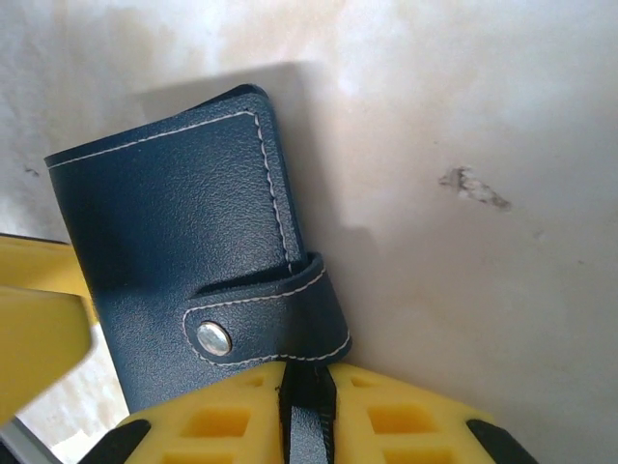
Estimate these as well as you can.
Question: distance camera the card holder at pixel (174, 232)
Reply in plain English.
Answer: The card holder at pixel (174, 232) is at a depth of 9.3 centimeters.

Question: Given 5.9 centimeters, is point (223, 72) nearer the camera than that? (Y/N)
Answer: N

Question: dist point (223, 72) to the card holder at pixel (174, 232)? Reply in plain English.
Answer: The estimated distance from the card holder at pixel (174, 232) to point (223, 72) is 4.2 centimeters.

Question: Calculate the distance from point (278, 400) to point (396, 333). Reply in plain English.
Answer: The distance from point (278, 400) to point (396, 333) is 3.0 centimeters.

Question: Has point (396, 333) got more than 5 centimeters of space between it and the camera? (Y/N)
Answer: Y

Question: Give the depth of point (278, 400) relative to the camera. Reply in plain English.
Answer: Point (278, 400) appears at a camera distance of 7.3 centimeters.

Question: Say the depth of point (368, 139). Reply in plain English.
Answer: The z-distance from the camera to point (368, 139) is 7.9 centimeters.

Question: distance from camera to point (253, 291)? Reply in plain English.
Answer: The image puts point (253, 291) at a depth of 8.4 centimeters.

